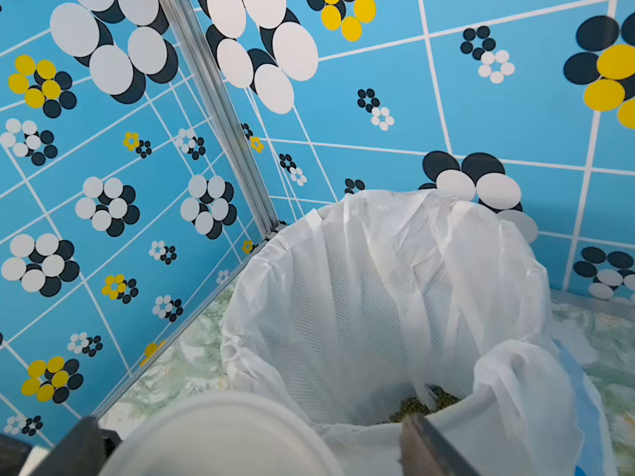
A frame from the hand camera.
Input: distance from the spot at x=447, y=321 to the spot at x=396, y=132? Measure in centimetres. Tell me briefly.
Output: Roughly 29.8 cm.
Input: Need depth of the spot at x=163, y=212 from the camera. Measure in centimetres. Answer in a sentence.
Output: It's roughly 76.4 cm from the lens.
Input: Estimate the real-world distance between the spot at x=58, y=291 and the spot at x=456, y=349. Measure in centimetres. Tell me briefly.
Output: Roughly 59.9 cm.
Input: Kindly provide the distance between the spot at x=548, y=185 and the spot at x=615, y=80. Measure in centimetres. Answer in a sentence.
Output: I'd say 14.2 cm.
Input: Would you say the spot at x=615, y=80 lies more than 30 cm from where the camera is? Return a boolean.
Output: true
